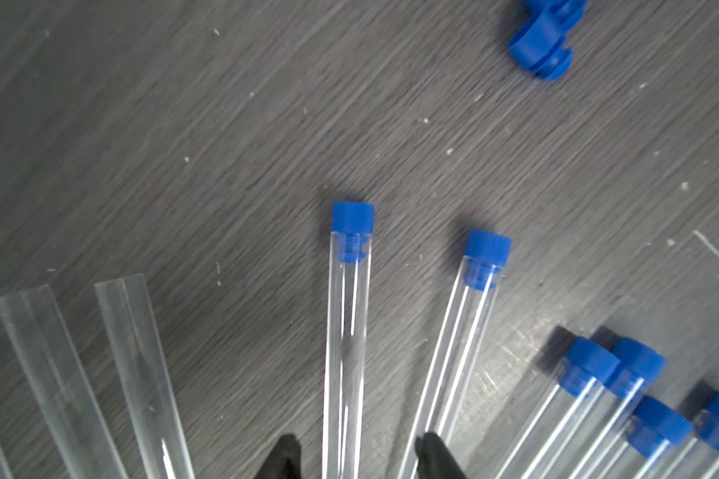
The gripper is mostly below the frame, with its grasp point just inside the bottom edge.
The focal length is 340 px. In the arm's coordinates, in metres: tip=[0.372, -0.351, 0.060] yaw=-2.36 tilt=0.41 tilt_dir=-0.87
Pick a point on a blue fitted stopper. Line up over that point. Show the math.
Blue fitted stopper: at (588, 361)
Where the gripper would land: (343, 393)
Offset right in the image ~ 0.093 m
Offset up in the image ~ 0.015 m
Image right, in the arm's axes = (cos(yaw), sin(yaw)) = (cos(-2.36), sin(-2.36)) = (-0.710, -0.704)
Image up, in the arm's axes = (-sin(yaw), cos(yaw)) = (0.704, -0.710)
Move = offset right * image right + offset up * image up = 0.093 * (-0.710, -0.704) + 0.015 * (0.704, -0.710) = (-0.055, -0.076) m
Target = tip + move = (0.372, -0.351) + (-0.055, -0.076) = (0.317, -0.427) m
Length of the move = sqrt((-0.055)**2 + (-0.076)**2) = 0.094 m
Lined up before moving (within 0.02 m)? 0.094 >= 0.02, so no
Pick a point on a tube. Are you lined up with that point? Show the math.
Tube: at (122, 298)
Where the gripper would land: (343, 393)
Offset right in the image ~ -0.086 m
Offset up in the image ~ 0.038 m
Image right, in the arm's axes = (cos(yaw), sin(yaw)) = (cos(-2.36), sin(-2.36)) = (-0.710, -0.704)
Image up, in the arm's axes = (-sin(yaw), cos(yaw)) = (0.704, -0.710)
Move = offset right * image right + offset up * image up = -0.086 * (-0.710, -0.704) + 0.038 * (0.704, -0.710) = (0.088, 0.034) m
Target = tip + move = (0.372, -0.351) + (0.088, 0.034) = (0.460, -0.317) m
Length of the move = sqrt(0.088**2 + 0.034**2) = 0.094 m
Lined up (within 0.02 m)? 0.094 >= 0.02, so no
